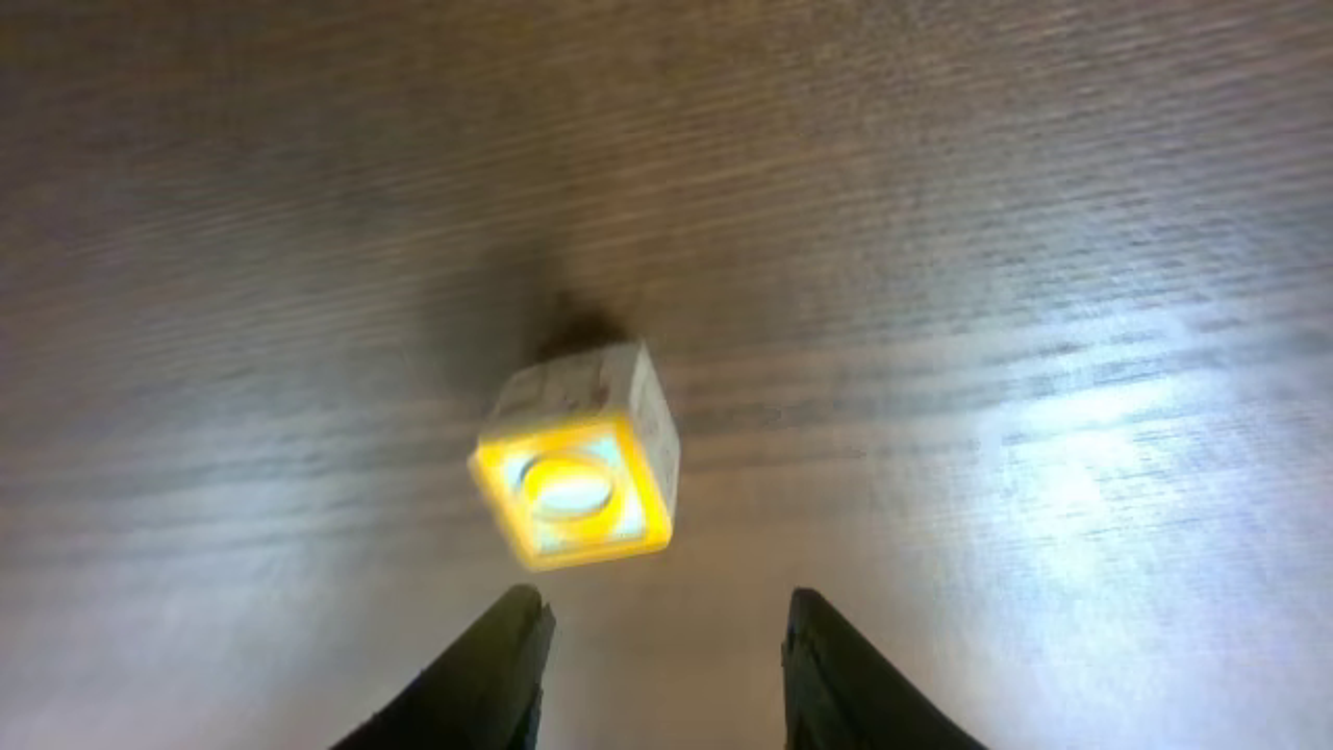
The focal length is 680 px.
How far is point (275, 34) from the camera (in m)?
0.119
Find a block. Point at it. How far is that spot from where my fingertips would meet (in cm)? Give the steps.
Where the fingertips would meet: pixel (659, 620), depth ≈ 9.5 cm
Block: pixel (575, 459), depth ≈ 12.3 cm
Forward = object depth − fingertip depth = 12.3 − 9.5 = 2.8 cm
Right of the fingertips ≈ -1.5 cm
Down from the fingertips ≈ -1.9 cm
Distance = √(forward² + right² + down²) = √(2.8² + (-1.5)² + (-1.9)²) = 3.7 cm
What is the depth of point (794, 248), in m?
0.131
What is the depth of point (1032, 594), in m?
0.169
